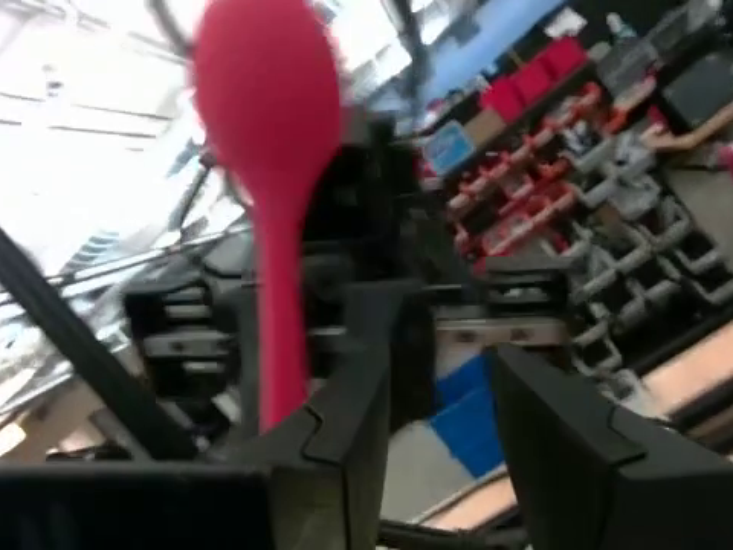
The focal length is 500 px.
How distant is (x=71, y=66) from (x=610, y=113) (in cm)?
290.1

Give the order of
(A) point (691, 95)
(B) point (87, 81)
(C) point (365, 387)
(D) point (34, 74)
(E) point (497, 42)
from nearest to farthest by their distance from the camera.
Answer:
1. (C) point (365, 387)
2. (A) point (691, 95)
3. (D) point (34, 74)
4. (B) point (87, 81)
5. (E) point (497, 42)

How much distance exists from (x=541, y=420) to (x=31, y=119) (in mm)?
3698

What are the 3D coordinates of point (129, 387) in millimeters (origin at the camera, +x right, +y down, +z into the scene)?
(-262, 124, 558)

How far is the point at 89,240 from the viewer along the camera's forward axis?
3.977 metres

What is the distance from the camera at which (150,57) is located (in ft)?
10.765

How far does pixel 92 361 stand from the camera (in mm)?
549

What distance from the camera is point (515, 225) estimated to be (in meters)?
2.082

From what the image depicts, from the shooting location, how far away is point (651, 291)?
78.41 inches

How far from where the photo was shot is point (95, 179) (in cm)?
374.5

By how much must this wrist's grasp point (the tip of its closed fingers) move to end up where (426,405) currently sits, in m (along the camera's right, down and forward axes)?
(0.007, 0.030, 0.079)

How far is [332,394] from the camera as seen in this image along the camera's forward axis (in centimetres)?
7.8

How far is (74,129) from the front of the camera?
10.845 feet

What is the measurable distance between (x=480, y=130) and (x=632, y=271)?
2.805 ft

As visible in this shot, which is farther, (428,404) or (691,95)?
(691,95)

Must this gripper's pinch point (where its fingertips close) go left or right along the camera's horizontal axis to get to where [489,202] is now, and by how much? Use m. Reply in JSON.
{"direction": "right", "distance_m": 0.512}

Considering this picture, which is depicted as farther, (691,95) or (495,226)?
(495,226)

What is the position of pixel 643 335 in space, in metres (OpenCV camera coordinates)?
(1.160, 0.252, 2.014)

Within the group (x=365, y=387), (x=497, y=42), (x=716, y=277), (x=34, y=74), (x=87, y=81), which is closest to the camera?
(x=365, y=387)

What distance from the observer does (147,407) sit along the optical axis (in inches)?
22.07

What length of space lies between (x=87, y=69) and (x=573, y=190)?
2835mm

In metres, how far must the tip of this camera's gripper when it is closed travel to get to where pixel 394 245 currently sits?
0.101

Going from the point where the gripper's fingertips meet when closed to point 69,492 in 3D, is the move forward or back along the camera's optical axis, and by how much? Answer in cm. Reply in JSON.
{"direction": "back", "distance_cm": 7.2}

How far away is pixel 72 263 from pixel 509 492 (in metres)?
4.148

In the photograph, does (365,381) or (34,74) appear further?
(34,74)

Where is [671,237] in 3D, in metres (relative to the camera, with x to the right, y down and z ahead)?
(1.223, -0.150, 1.927)

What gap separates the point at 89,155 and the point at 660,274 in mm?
3621
